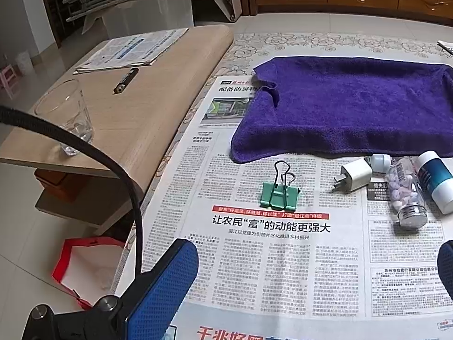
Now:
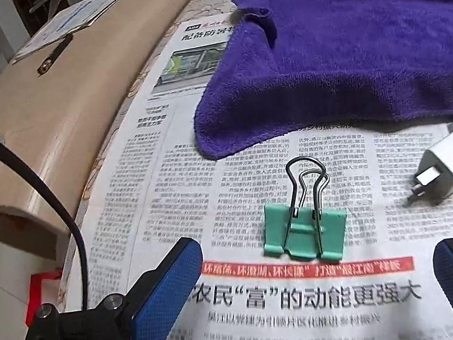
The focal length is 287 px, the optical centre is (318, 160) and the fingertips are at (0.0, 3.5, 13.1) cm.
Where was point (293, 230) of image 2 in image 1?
[274, 194]
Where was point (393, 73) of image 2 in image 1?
[333, 129]
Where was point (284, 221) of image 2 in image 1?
[271, 190]
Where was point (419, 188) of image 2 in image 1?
[336, 184]
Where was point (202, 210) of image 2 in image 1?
[232, 186]
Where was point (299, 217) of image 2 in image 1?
[277, 187]
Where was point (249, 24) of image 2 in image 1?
[264, 92]
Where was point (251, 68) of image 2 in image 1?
[264, 120]
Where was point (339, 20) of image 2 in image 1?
[319, 91]
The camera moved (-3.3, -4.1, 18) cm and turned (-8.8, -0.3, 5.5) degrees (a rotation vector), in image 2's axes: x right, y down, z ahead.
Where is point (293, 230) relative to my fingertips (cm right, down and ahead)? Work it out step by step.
In image 1: (274, 194)
Lens distortion: small
With the camera's turn undone = (274, 194) rotated by (8.8, 0.3, -5.5) degrees = (277, 154)
Disparity in y = 154 - 230 = -76 px
Pixels from centre = 154 - 160 = -6 px
Depth = (focal length · move down - pixels from centre · move ahead) / disparity = (287 · (-4.1) - (-6) · 18) / (-76) = (-1176.7 - (-108)) / (-76) = -1068.7 / (-76) = 14.1 cm
Right of the camera = (x - centre x) · depth / focal length = (293 - 318) · 14.1 / 287 = -1.2 cm
Down from the camera = (y - centre y) · depth / focal length = (230 - 160) · 14.1 / 287 = 3.4 cm
From the fingertips = (right, down, depth) - fingertips = (-1.2, 3.4, 14.1) - (0.0, 3.5, 13.1) = (-1.2, -0.1, 1.0) cm
Would closing now pinch that exact spot? maybe
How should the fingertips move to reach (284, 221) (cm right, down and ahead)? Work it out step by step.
In image 1: (271, 190)
Lens distortion: small
With the camera's turn undone = (271, 190) rotated by (8.8, 0.3, -5.5) degrees = (274, 150)
Disparity in y = 150 - 221 = -71 px
Pixels from centre = 150 - 160 = -10 px
Depth = (focal length · move down - pixels from centre · move ahead) / disparity = (287 · (-4.1) - (-10) · 18) / (-71) = (-1176.7 - (-180)) / (-71) = -996.7 / (-71) = 14.0 cm
Right of the camera = (x - centre x) · depth / focal length = (284 - 318) · 14.0 / 287 = -1.7 cm
Down from the camera = (y - centre y) · depth / focal length = (221 - 160) · 14.0 / 287 = 3.0 cm
From the fingertips = (right, down, depth) - fingertips = (-1.7, 3.0, 14.0) - (0.0, 3.5, 13.1) = (-1.7, -0.5, 0.9) cm
Would closing now pinch that exact spot? maybe
